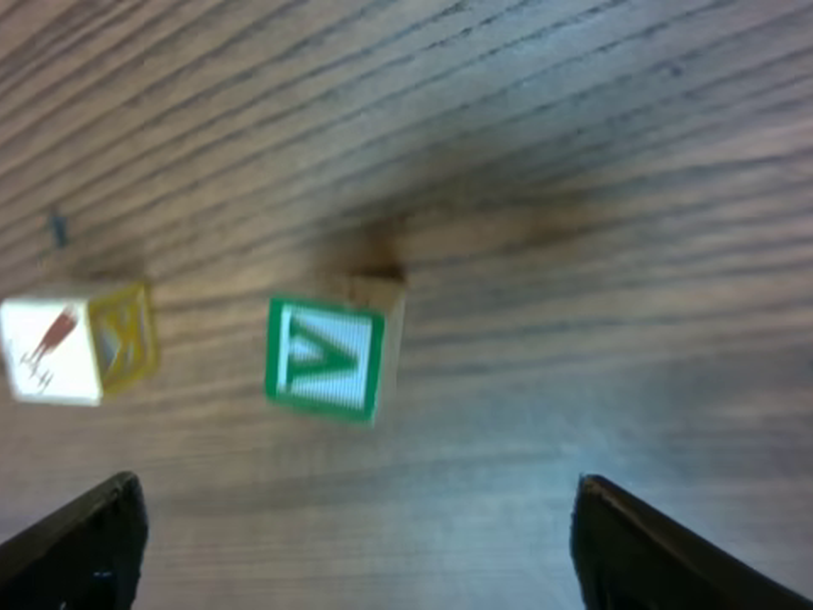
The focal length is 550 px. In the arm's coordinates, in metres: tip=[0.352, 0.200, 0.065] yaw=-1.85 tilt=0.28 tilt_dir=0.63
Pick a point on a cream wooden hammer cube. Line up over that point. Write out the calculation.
Cream wooden hammer cube: pixel (77, 327)
Going straight down, the gripper lands at: (404, 375)
Gap right in the picture ≈ -0.090 m
Gap up in the picture ≈ 0.012 m
Picture right, in the arm's axes = (cos(yaw), sin(yaw)) = (cos(-1.85), sin(-1.85)) = (-0.276, -0.961)
Picture up, in the arm's axes = (-sin(yaw), cos(yaw)) = (0.961, -0.276)
Move = gap right · picture right + gap up · picture up = -0.090 · (-0.276, -0.961) + 0.012 · (0.961, -0.276) = (0.036, 0.083) m
Goal = tip + move = (0.352, 0.200) + (0.036, 0.083) = (0.388, 0.283) m
Distance to move = √(0.036² + 0.083²) = 0.090 m
Lined up before moving (within 0.02 m)? 0.090 ≥ 0.02, so no
